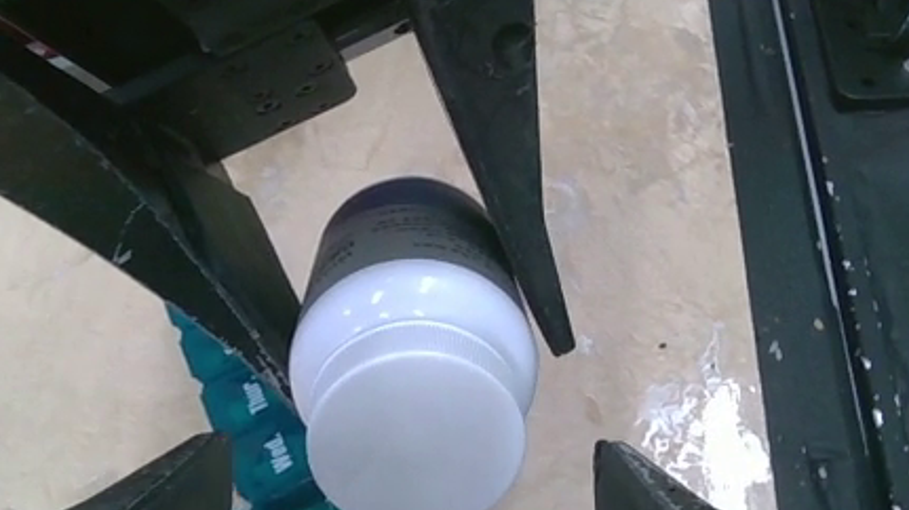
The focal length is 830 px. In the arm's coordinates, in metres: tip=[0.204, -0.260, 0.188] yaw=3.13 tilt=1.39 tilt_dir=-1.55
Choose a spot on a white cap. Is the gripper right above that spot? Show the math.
White cap: pixel (416, 433)
Spot straight below the gripper: (410, 464)
Gap right in the picture ~ 0.003 m
Gap up in the picture ~ 0.003 m
Picture right, in the arm's axes = (cos(yaw), sin(yaw)) = (cos(3.13), sin(3.13)) = (-1.000, 0.012)
Picture up, in the arm's axes = (-sin(yaw), cos(yaw)) = (-0.012, -1.000)
Move = gap right * picture right + gap up * picture up = 0.003 * (-1.000, 0.012) + 0.003 * (-0.012, -1.000) = (-0.003, -0.003) m
Goal = tip + move = (0.204, -0.260) + (-0.003, -0.003) = (0.201, -0.263) m
Length of the move = sqrt((-0.003)**2 + (-0.003)**2) = 0.004 m
Lined up (within 0.02 m)? 0.004 < 0.02, so yes
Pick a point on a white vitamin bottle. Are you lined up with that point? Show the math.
White vitamin bottle: pixel (412, 369)
Spot straight below the gripper: (410, 464)
Gap right in the picture ~ 0.004 m
Gap up in the picture ~ 0.010 m
Picture right, in the arm's axes = (cos(yaw), sin(yaw)) = (cos(3.13), sin(3.13)) = (-1.000, 0.012)
Picture up, in the arm's axes = (-sin(yaw), cos(yaw)) = (-0.012, -1.000)
Move = gap right * picture right + gap up * picture up = 0.004 * (-1.000, 0.012) + 0.010 * (-0.012, -1.000) = (-0.004, -0.010) m
Goal = tip + move = (0.204, -0.260) + (-0.004, -0.010) = (0.200, -0.270) m
Length of the move = sqrt((-0.004)**2 + (-0.010)**2) = 0.011 m
Lined up (within 0.02 m)? 0.011 < 0.02, so yes
